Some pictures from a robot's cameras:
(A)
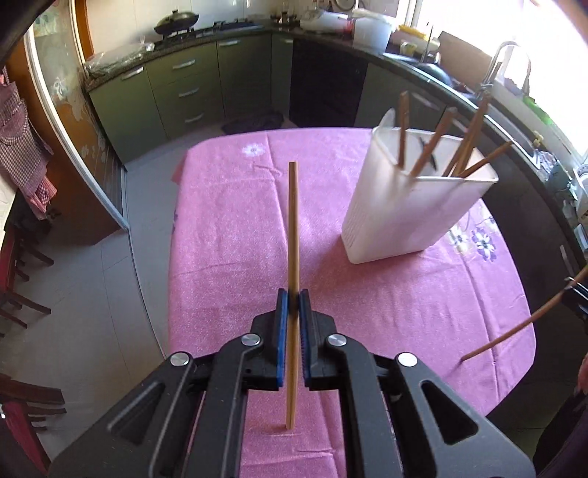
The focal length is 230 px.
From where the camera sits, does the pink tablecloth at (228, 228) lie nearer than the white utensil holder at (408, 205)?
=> no
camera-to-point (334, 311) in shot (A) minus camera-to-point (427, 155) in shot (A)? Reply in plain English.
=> Depth difference is 132 millimetres.
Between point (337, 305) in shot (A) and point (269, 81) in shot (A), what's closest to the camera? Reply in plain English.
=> The closer one is point (337, 305) in shot (A).
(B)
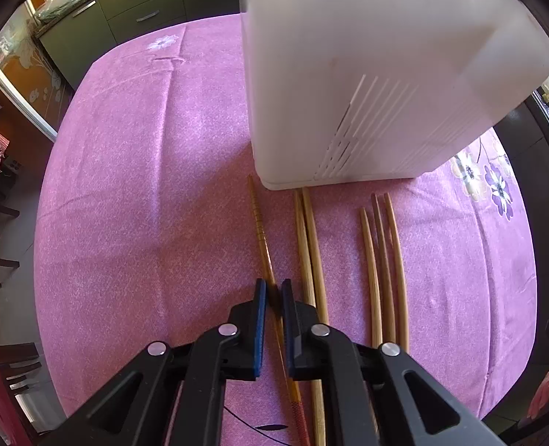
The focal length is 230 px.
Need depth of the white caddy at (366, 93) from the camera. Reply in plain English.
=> The camera is 60 millimetres from the white caddy at (366, 93).
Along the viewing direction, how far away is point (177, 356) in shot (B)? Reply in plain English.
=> Somewhere near 67 millimetres.
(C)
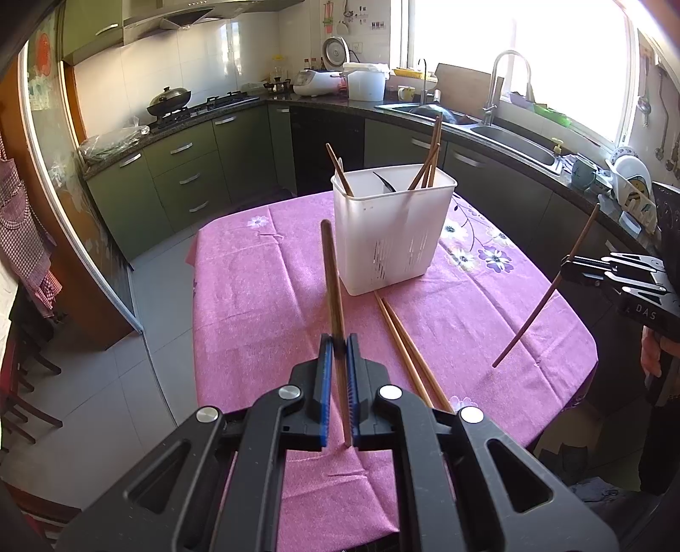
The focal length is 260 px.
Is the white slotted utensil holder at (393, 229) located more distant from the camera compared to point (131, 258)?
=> no
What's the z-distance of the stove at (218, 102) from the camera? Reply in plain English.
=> Its depth is about 1381 millimetres.
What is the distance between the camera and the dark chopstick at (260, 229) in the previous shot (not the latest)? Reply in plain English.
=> That's 136 millimetres.
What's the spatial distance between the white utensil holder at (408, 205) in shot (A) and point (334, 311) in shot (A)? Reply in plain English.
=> 142 millimetres
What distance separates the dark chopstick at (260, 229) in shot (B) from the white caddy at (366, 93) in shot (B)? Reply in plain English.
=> 97 millimetres
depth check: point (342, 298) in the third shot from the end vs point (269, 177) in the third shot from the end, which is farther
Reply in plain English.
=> The more distant is point (269, 177) in the third shot from the end.
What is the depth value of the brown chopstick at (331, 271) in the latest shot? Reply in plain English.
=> The depth is 138 millimetres.
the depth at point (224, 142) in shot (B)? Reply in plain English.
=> Roughly 152 millimetres.
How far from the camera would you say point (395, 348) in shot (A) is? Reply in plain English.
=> Close to 223 millimetres.
